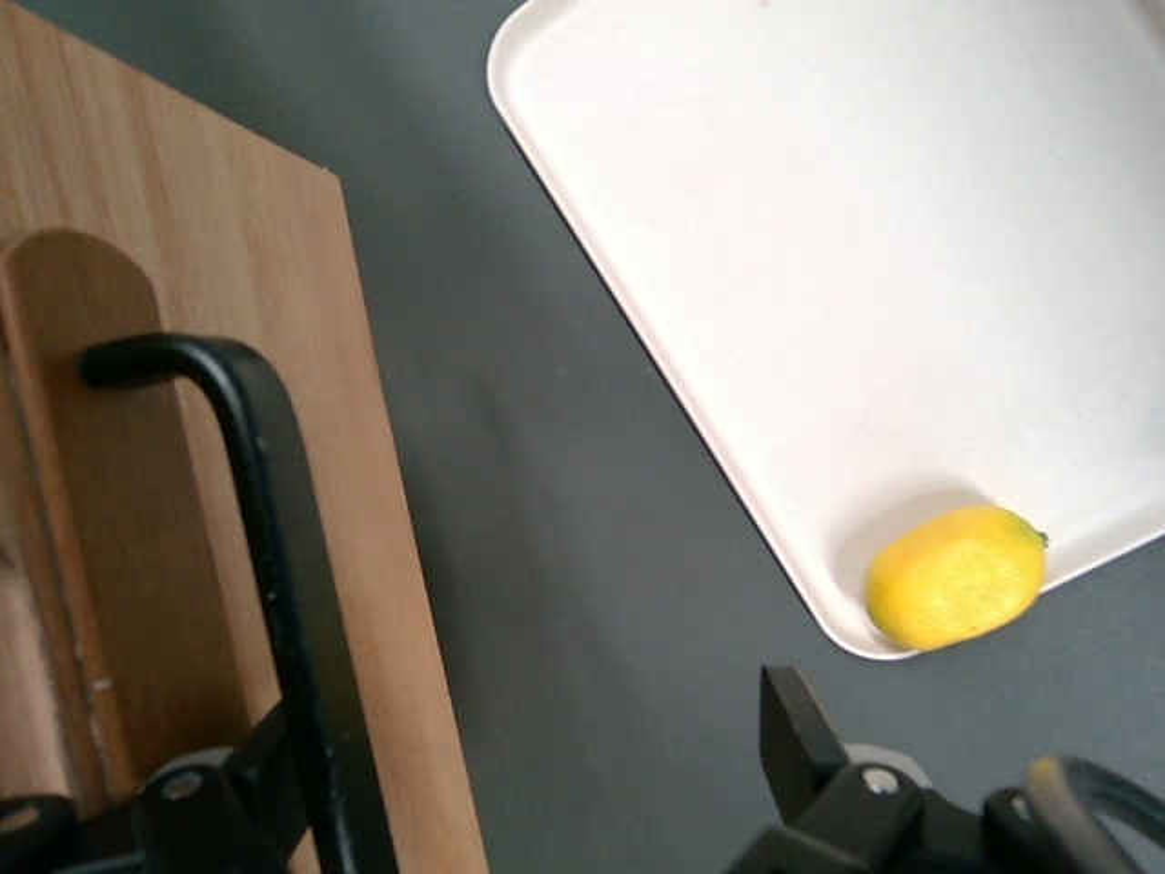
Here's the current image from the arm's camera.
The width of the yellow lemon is 0.054 metres.
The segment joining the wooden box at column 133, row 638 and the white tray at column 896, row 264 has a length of 0.338 metres.
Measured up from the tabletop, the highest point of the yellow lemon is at 0.048 metres.
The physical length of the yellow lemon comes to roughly 0.083 metres.
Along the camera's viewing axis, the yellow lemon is 0.307 metres out.
